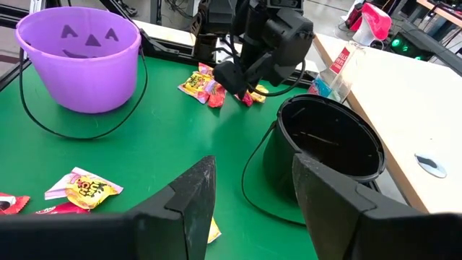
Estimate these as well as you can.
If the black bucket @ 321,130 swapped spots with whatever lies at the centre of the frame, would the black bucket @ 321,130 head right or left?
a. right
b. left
b
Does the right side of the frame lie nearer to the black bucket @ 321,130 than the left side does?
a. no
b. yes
b
